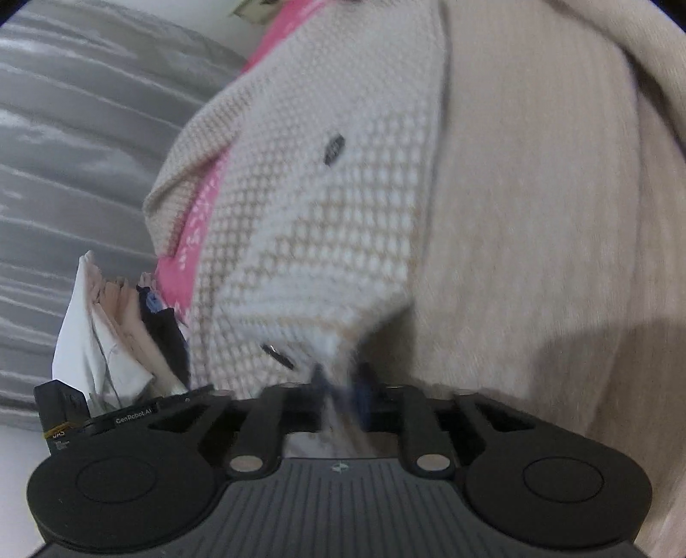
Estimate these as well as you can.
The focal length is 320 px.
Q: From the camera, how far is point column 140, row 267? Give it in centimetres. Number only.
A: 116.2
Q: how far behind point column 567, row 166, depth-wise, is point column 177, row 281? Give it in centimetres. Number only.
A: 32.0
Q: Estimate the distance from the camera to point column 441, row 49. Give it in centimetres. Number only.
A: 17.0
Q: Point column 609, row 239 or point column 440, row 69, farther from camera?
A: point column 440, row 69
